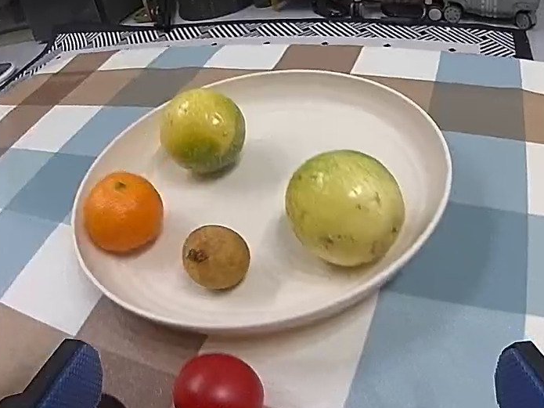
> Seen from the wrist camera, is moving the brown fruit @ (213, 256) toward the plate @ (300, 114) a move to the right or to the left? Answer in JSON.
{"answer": "right"}
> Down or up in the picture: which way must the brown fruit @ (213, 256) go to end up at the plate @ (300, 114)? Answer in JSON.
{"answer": "up"}
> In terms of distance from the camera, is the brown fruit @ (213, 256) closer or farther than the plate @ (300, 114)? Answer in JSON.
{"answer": "closer"}
